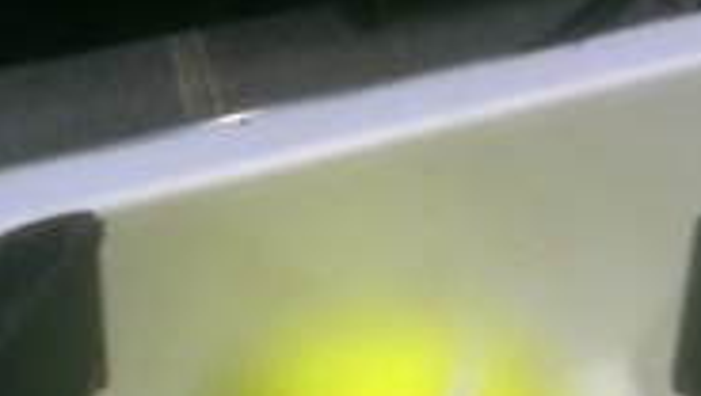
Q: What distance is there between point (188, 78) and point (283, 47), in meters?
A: Around 0.166 m.
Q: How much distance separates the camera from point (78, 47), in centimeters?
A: Around 110.7 cm.
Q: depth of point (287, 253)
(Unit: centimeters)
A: The depth is 14.4 cm.
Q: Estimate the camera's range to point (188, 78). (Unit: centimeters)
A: Depth: 130.4 cm.
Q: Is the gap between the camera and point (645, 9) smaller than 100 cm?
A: No
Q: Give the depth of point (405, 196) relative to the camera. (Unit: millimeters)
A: Point (405, 196) sits about 145 mm away.
